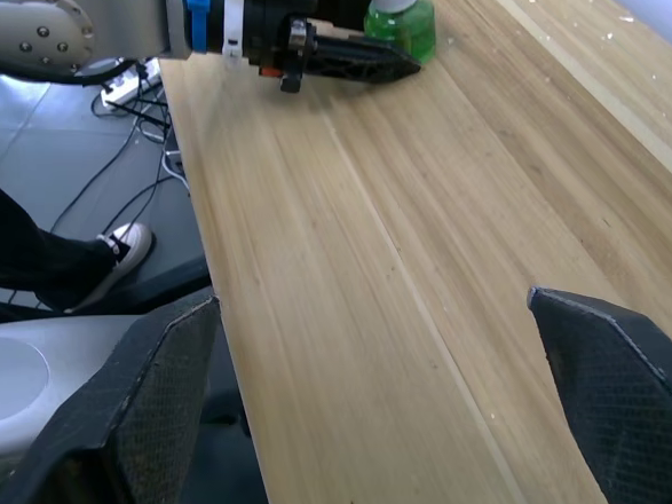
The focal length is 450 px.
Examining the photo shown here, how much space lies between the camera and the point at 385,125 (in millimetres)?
277

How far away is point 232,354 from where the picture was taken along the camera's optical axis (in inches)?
9.21

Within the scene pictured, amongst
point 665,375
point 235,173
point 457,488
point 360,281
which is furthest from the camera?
point 235,173

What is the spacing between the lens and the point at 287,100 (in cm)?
31.0

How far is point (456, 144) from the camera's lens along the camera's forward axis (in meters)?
0.256

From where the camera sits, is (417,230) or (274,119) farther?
(274,119)

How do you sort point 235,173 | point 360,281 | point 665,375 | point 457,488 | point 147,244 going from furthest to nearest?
point 147,244 → point 235,173 → point 360,281 → point 457,488 → point 665,375

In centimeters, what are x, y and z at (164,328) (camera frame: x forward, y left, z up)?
(7.6, 2.9, -1.3)

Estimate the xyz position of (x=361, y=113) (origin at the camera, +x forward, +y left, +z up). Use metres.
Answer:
(0.286, -0.016, 0.087)

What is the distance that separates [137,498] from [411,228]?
195 millimetres

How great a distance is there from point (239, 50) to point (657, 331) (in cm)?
26.1

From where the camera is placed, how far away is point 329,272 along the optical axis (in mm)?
239

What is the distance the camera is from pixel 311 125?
0.960 ft

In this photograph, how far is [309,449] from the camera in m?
0.201

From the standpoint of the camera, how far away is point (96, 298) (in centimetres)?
100.5

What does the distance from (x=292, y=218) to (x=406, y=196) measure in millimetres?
67

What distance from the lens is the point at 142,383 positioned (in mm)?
65

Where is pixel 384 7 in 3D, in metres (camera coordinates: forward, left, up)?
(0.266, -0.028, 0.145)

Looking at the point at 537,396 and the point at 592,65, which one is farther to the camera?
the point at 592,65

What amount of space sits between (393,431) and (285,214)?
133mm

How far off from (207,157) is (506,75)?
198 mm

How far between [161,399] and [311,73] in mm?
250
